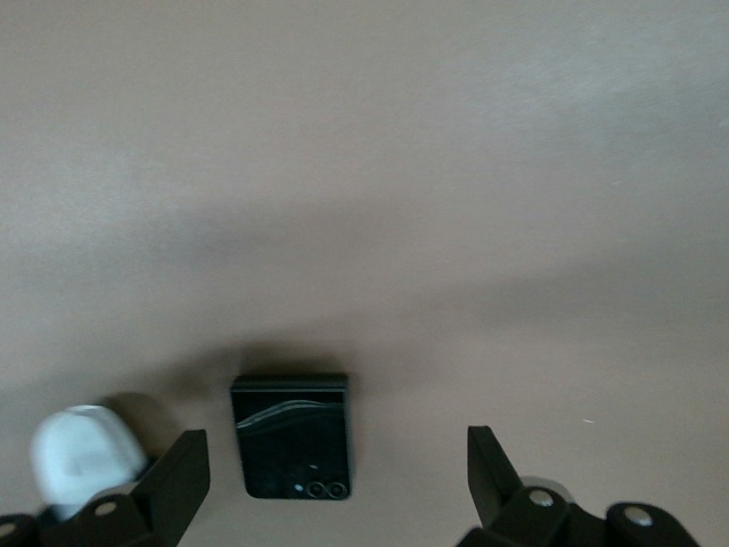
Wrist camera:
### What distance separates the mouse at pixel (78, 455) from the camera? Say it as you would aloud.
two hundred fifty-seven millimetres

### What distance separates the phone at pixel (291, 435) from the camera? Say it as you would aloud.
two hundred sixty-one millimetres

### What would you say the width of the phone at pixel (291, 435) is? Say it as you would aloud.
sixty-seven millimetres

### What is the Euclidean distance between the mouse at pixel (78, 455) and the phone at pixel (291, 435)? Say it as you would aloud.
one hundred twenty-six millimetres

